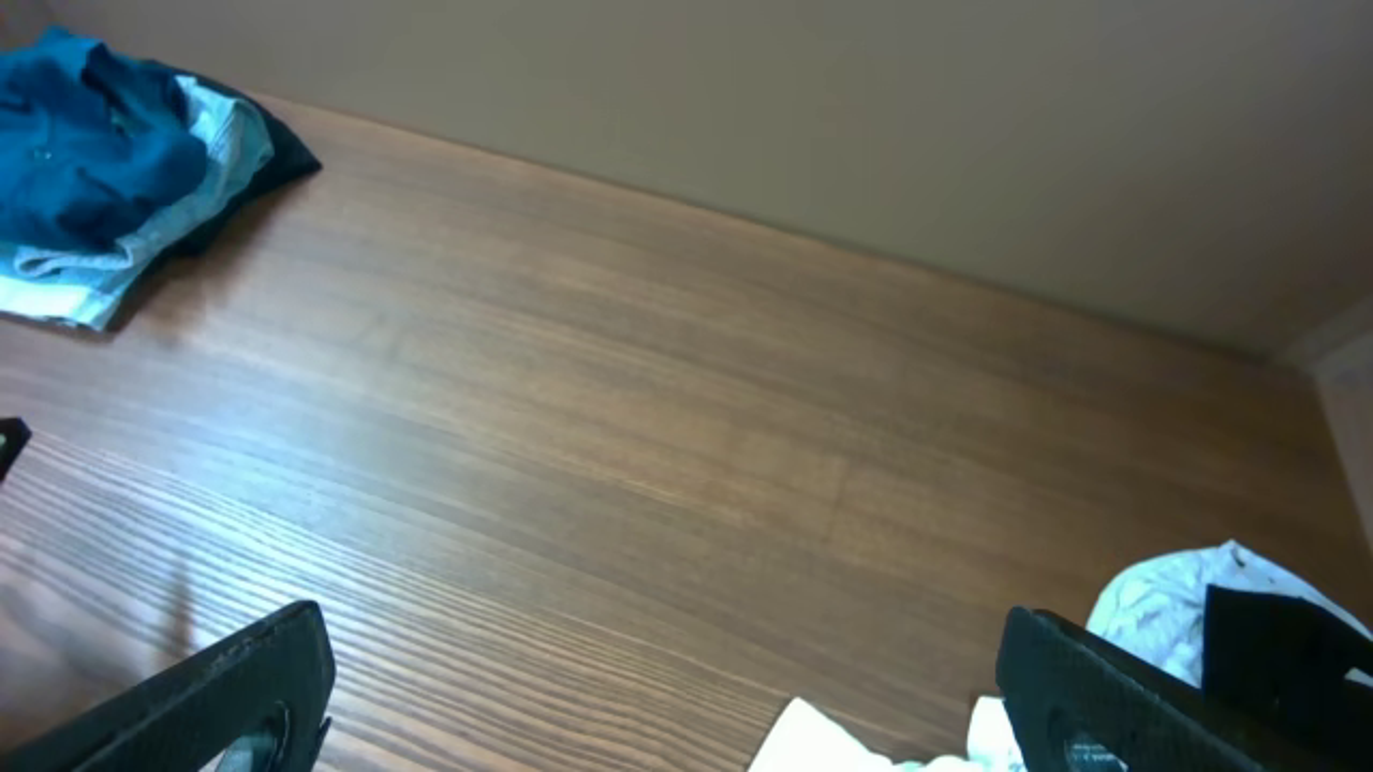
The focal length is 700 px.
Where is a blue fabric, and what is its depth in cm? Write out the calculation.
Position in the image: (101, 157)
Endpoints: (104, 46), (104, 247)
Size in pixels = 247 - 46 = 201 px
True size: about 18.7 cm
Depth = focal length * true size / size in pixels = 700 * 18.7 / 201 = 65.1 cm
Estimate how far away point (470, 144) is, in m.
0.867
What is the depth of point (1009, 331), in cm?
75.6
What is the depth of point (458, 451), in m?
0.613
